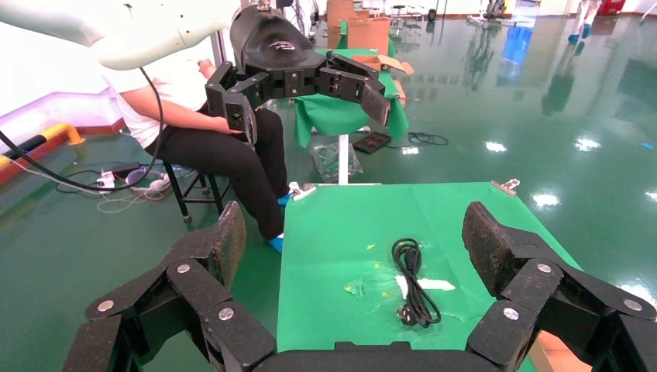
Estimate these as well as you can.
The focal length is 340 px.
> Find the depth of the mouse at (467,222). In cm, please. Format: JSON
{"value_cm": null}
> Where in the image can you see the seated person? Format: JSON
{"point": [209, 139]}
